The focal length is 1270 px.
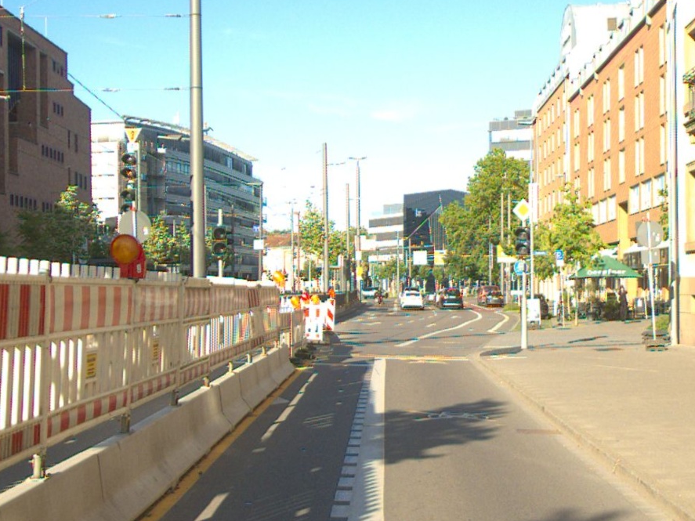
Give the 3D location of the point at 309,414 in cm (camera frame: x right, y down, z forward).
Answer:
(-46, 182, 1567)

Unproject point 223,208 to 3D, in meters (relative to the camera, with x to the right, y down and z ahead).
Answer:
(-3.26, -1.30, 33.60)

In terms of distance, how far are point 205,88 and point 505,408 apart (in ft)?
45.9

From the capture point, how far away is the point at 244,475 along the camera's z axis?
414 inches

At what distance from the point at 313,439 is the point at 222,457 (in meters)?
1.67

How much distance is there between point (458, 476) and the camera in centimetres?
1051

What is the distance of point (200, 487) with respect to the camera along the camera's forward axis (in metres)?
9.79

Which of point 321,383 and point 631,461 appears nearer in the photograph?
point 631,461

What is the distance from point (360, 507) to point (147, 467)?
155 cm

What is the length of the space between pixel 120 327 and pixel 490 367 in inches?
685

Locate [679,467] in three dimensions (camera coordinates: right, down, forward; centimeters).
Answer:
(279, 165, 1046)

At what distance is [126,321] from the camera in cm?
870

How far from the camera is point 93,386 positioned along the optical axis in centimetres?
792

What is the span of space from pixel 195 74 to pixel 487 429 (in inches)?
635

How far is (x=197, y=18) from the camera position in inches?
1124

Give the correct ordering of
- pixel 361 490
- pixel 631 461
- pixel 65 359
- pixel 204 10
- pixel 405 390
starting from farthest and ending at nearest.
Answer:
1. pixel 204 10
2. pixel 405 390
3. pixel 631 461
4. pixel 361 490
5. pixel 65 359

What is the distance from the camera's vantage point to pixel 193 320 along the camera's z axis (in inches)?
468

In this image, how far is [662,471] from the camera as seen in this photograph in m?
10.3

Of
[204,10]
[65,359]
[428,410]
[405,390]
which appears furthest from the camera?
[204,10]

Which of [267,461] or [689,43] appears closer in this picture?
[267,461]

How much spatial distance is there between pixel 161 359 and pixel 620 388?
9678 millimetres

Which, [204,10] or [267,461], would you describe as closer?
[267,461]

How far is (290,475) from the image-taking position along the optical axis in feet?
34.8
